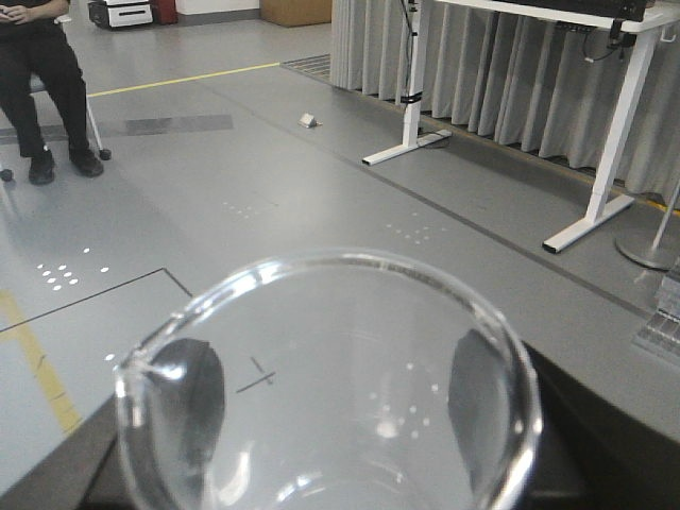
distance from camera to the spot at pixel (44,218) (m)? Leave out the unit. 2.194
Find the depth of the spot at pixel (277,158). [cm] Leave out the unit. 276.0
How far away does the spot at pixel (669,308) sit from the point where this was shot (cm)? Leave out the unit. 171.5
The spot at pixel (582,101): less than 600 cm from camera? yep
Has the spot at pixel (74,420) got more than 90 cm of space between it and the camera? yep
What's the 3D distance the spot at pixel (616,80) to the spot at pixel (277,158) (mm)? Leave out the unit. 1641
